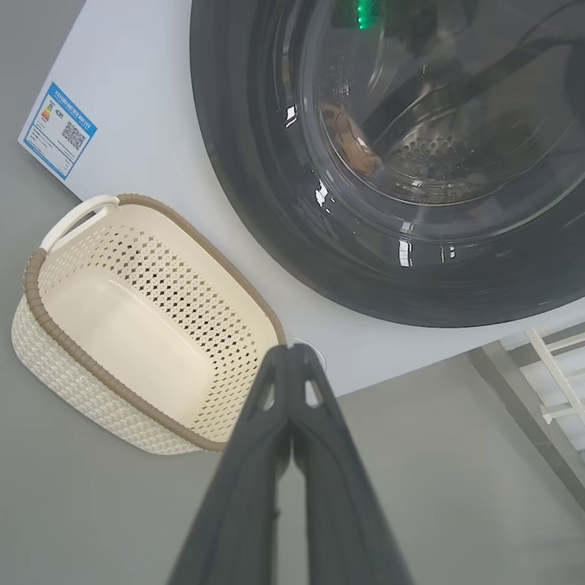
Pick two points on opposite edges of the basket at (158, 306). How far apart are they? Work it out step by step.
True size ≈ 23.4 cm
Edges: (84, 413), (205, 239)
Size in the image = √((205 − 84)² + (413 − 239)²) = 212 px
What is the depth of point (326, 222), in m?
0.422
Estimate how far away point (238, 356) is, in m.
0.545
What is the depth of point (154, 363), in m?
0.521
